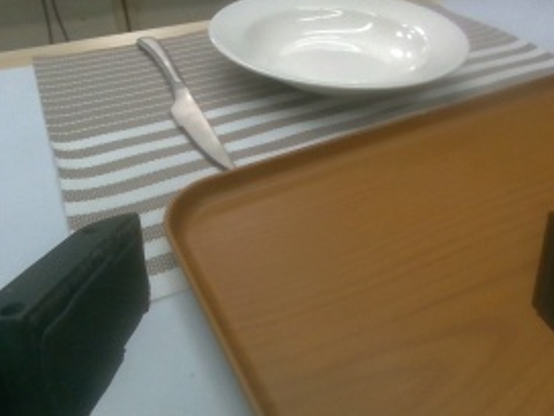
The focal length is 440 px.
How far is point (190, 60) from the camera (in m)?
0.390
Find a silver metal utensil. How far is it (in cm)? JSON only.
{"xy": [188, 115], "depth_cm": 31.5}
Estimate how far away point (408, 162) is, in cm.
27.8
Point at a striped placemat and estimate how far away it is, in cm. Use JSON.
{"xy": [127, 160], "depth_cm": 27.5}
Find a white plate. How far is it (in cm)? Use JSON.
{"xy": [335, 41], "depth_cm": 40.8}
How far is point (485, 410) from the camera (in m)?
0.164
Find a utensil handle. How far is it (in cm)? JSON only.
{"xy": [149, 45], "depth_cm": 40.1}
